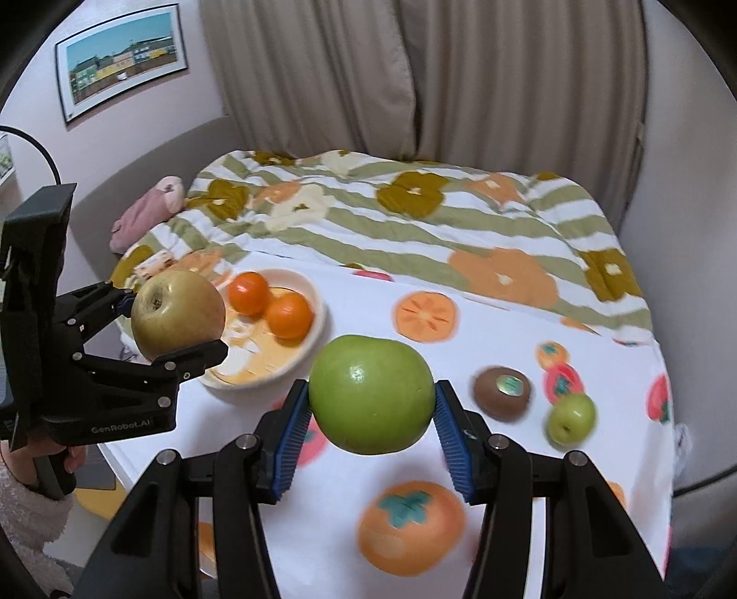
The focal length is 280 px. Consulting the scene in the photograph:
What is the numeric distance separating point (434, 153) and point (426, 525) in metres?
1.313

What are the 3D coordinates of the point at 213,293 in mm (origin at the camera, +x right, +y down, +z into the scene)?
(-108, -15, 174)

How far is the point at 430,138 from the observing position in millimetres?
1031

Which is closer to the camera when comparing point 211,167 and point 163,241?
point 163,241

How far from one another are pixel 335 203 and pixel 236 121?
1067 millimetres

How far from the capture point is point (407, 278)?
2.168 feet

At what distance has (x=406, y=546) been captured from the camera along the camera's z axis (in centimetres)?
18.2

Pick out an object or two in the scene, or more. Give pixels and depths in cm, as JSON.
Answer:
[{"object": "green apple", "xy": [371, 394], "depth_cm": 9.6}, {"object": "bench", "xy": [350, 549], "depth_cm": 18.4}, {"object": "bowl", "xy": [318, 323], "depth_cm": 31.5}, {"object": "kiwi", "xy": [502, 392], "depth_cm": 23.6}]

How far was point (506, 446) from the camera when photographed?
6.9 cm

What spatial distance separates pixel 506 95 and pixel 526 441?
1.242 metres

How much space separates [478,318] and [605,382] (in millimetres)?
193

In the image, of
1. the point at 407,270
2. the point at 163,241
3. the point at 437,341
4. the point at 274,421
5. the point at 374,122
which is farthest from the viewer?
the point at 374,122

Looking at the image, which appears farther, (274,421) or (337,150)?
(337,150)

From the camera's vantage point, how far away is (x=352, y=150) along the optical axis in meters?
1.213

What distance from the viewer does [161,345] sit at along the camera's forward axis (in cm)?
14.2

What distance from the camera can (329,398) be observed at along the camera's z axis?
100 mm

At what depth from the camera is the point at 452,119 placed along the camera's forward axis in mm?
974

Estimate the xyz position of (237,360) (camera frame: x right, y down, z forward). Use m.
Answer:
(-0.165, 0.057, 0.324)
